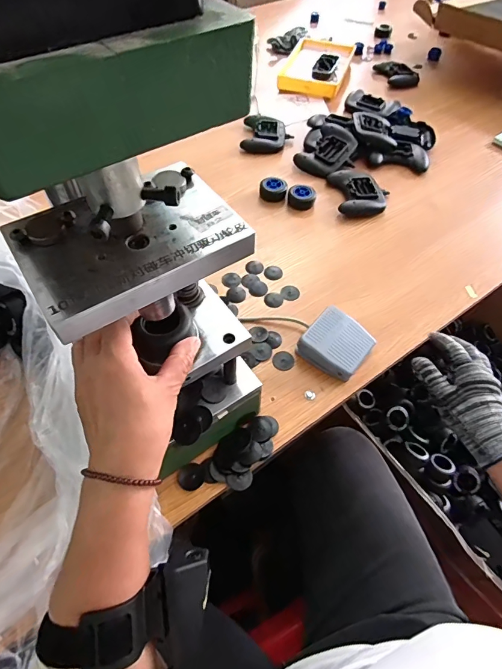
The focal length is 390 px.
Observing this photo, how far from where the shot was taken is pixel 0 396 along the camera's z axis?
497 millimetres

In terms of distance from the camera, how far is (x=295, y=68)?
3.459ft

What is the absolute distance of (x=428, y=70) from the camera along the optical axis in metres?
1.195

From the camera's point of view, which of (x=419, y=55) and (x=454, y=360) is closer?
(x=454, y=360)

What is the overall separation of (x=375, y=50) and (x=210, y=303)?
1308 millimetres

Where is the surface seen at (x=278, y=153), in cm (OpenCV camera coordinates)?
(6.3, -40.9, 87.9)

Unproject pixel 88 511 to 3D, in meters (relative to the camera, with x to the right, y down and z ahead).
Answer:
(-0.107, 0.117, 0.258)

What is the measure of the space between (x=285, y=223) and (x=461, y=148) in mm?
514

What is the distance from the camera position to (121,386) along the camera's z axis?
266 mm

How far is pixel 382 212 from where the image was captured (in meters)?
0.763

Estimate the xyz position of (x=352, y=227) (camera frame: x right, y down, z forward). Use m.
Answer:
(0.191, -0.203, 0.736)

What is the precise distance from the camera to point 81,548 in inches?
9.98

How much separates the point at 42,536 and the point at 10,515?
53mm

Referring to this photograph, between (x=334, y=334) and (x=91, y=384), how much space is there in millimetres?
348

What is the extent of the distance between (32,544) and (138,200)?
34.1 centimetres

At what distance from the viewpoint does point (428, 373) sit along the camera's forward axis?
46.8cm

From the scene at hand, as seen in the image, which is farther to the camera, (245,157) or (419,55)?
(419,55)

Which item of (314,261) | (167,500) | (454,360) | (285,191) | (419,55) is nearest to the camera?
(167,500)

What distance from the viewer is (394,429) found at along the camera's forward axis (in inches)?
31.23

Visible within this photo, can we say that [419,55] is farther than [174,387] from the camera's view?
Yes

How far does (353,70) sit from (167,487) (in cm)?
126.7

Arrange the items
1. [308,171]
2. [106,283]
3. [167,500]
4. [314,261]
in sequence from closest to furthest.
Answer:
[106,283] < [167,500] < [314,261] < [308,171]

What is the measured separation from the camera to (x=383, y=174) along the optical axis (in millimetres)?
829
